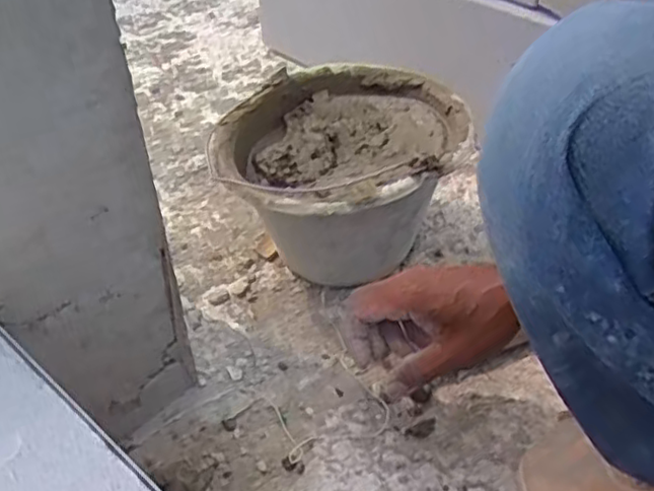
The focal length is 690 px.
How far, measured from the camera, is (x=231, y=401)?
63.7cm

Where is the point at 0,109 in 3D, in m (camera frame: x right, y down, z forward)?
(-0.184, -0.077, 0.389)

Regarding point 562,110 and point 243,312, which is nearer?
point 562,110

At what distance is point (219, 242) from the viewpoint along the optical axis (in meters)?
0.82

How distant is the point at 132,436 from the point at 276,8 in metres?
0.76

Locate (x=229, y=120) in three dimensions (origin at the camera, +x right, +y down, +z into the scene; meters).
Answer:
(-0.098, -0.127, 0.697)

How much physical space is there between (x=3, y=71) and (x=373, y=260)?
416mm

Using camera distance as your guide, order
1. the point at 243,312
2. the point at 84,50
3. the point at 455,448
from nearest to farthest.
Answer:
the point at 84,50
the point at 455,448
the point at 243,312

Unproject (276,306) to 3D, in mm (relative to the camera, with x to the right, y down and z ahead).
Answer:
(-54, 66, 739)

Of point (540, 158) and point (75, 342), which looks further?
point (75, 342)

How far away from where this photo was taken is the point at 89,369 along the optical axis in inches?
21.03

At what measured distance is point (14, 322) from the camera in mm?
465

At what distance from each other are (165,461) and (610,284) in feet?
1.38

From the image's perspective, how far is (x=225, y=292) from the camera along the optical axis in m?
0.75

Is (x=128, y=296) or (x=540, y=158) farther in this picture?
(x=128, y=296)

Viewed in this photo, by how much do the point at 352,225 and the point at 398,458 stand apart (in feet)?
0.71

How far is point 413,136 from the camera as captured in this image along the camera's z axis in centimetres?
73.0

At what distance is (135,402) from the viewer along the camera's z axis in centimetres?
59.6

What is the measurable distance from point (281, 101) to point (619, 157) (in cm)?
51.7

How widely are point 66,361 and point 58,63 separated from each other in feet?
0.74

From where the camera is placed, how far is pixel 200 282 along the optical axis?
0.77m

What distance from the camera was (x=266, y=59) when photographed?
117.5cm

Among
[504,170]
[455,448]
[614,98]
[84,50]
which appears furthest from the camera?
[455,448]
